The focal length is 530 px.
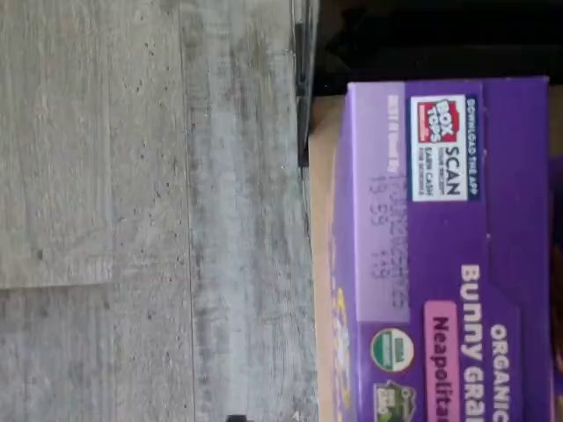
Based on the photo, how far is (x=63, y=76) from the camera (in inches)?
15.91

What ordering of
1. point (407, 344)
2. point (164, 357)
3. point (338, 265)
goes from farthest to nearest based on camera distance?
point (164, 357), point (338, 265), point (407, 344)

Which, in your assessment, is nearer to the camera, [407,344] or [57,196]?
[407,344]

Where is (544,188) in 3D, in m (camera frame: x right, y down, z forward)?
(0.059, -0.007, 0.123)

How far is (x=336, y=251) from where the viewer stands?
17.0 centimetres

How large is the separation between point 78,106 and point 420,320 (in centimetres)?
35.5

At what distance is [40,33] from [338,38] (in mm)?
264

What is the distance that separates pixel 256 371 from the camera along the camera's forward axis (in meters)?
0.390

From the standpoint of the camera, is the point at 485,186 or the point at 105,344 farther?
the point at 105,344

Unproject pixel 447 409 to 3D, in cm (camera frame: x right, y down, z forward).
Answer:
(3.6, 4.2, 12.0)

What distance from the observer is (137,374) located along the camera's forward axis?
388mm

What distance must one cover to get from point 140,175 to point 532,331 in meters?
0.330

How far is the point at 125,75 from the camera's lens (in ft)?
1.328

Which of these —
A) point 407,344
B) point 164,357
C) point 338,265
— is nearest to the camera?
point 407,344

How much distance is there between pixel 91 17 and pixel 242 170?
0.540 ft

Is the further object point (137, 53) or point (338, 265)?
point (137, 53)

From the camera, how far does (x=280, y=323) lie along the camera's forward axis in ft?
1.288

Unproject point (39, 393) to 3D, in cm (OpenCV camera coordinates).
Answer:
(-18.1, 12.5, 38.6)

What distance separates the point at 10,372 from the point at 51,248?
0.094 m

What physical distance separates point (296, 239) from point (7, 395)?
0.782ft

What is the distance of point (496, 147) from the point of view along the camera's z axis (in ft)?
0.407

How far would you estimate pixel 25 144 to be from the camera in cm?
40.0

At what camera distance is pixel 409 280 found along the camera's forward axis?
123mm
